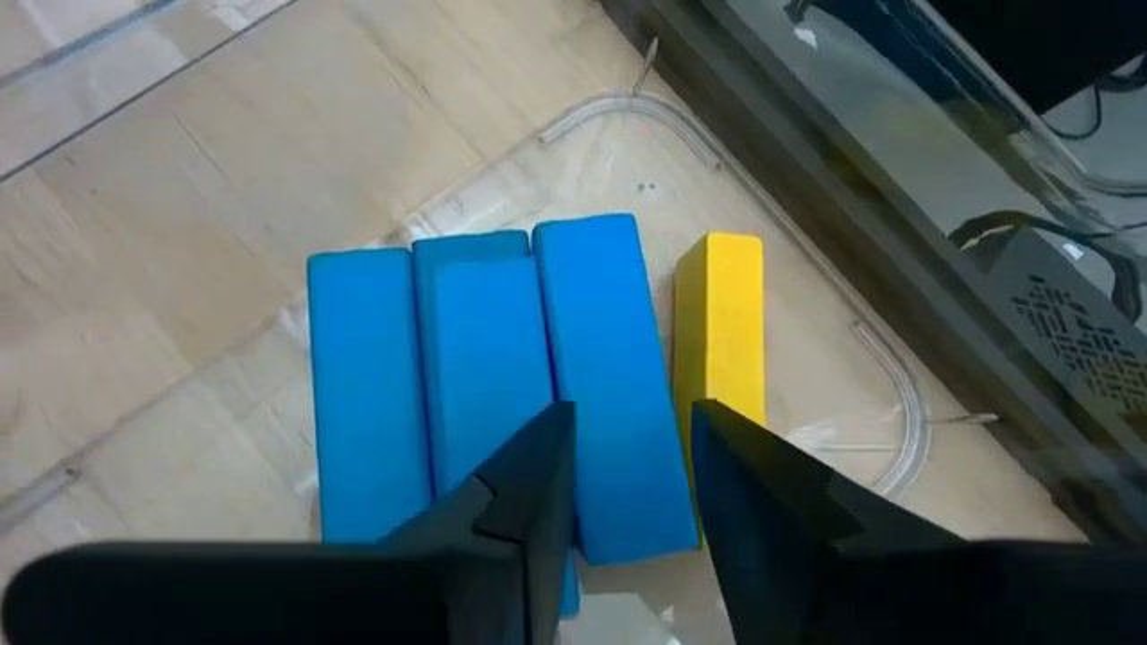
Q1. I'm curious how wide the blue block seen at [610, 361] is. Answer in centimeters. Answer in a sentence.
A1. In reality, the blue block seen at [610, 361] is 2.5 cm wide.

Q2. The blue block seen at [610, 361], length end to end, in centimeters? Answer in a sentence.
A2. The longest measurement of the blue block seen at [610, 361] is around 7.6 cm.

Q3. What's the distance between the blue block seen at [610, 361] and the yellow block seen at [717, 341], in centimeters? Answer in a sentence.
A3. The estimated distance from the yellow block seen at [717, 341] to the blue block seen at [610, 361] is 3.0 cm.

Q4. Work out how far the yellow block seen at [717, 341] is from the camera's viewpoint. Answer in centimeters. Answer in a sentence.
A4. Judging by eye, the yellow block seen at [717, 341] is 14.2 cm from the camera.

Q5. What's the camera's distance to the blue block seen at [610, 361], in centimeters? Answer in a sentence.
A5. In this image, the depth of the blue block seen at [610, 361] is roughly 13.0 cm.

